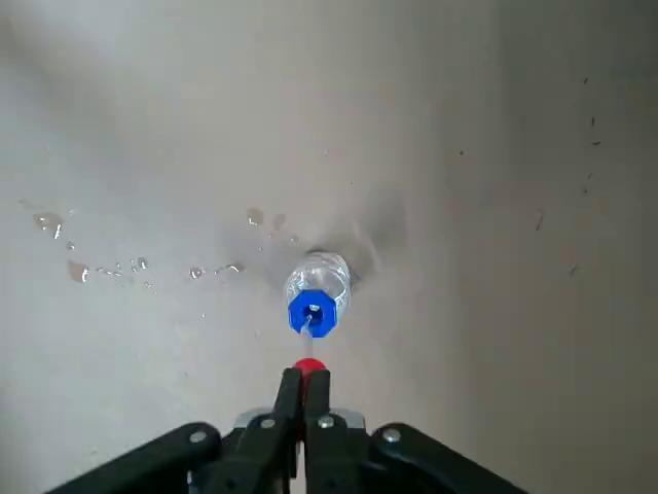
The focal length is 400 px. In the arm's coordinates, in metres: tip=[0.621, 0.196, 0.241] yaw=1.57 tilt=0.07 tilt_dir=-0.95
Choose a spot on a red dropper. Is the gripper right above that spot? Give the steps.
Red dropper: pixel (306, 364)
Going straight down, the gripper lands at: (330, 291)
Error right in the image ≈ 0.000 m
Error up in the image ≈ 0.011 m (measured parallel to the ground, though from here the point appears below the landing spot)
Image right, in the arm's axes = (cos(yaw), sin(yaw)) = (cos(1.57), sin(1.57)) = (0.001, 1.000)
Image up, in the arm's axes = (-sin(yaw), cos(yaw)) = (-1.000, 0.001)
Move = error right × image right + error up × image up = 0.000 × (0.001, 1.000) + 0.011 × (-1.000, 0.001) = (-0.011, 0.000) m
New position = tip + move = (0.621, 0.196) + (-0.011, 0.000) = (0.610, 0.196) m
Distance to move = √((-0.011)² + 0.000²) = 0.011 m
Lined up (within 0.02 m)? 0.011 < 0.02, so yes
